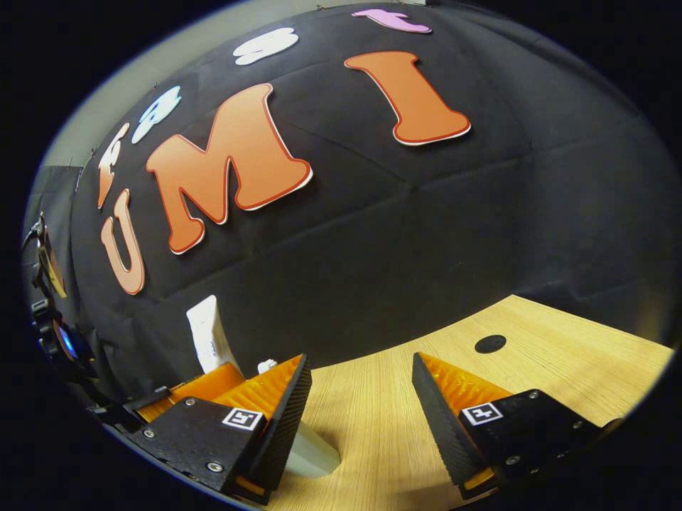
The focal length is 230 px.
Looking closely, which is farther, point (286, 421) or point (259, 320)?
point (259, 320)

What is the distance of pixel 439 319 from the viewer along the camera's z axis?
15.98 inches

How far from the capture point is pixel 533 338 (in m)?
0.225

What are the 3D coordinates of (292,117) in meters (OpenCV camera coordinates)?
(-0.092, -0.284, 0.336)

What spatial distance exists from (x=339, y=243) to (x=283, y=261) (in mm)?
108

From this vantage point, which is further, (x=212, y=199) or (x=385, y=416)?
(x=212, y=199)

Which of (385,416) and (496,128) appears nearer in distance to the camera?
(385,416)

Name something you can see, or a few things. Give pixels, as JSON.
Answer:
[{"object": "toothpaste", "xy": [209, 342]}, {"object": "wooden desktop", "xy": [538, 369]}, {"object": "pale cup", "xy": [310, 454]}, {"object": "toothbrush", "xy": [266, 366]}]

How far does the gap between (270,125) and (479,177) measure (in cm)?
39.6

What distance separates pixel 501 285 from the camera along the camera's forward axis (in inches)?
15.02

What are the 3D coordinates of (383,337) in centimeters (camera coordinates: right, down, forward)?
(8.3, 18.6, 42.2)

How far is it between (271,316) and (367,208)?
29.9 cm

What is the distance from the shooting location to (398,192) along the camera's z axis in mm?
358

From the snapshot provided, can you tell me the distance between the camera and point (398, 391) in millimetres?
276

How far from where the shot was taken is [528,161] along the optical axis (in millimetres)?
312

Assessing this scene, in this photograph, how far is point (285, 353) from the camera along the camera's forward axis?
45.0 cm

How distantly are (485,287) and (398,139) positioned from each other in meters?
0.358

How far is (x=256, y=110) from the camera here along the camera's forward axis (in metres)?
0.334
